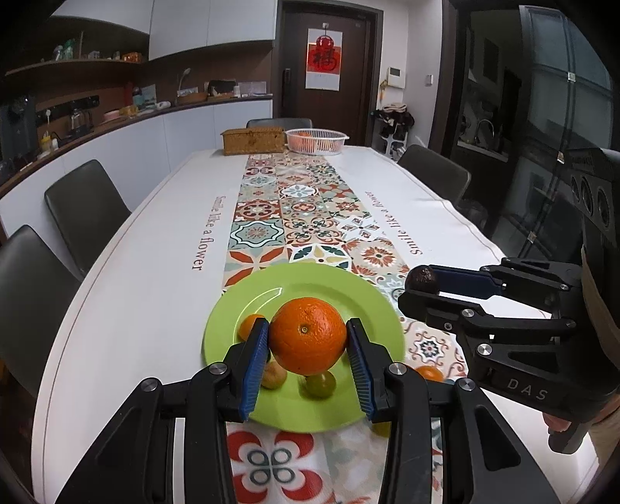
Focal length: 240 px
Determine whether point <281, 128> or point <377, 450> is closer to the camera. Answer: Should be point <377, 450>.
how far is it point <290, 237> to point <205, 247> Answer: Close to 15.1 cm.
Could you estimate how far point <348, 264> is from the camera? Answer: It's 36.4 cm away.
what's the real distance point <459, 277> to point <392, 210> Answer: I'd say 42.5 cm.
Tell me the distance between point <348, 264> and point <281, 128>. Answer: Best guess: 77.8 cm.
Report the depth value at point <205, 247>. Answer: Point <205, 247> sits about 38.4 cm away.
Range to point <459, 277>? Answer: Point <459, 277> sits about 13.2 cm away.
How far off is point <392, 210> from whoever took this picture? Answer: Point <392, 210> sits about 52.4 cm away.
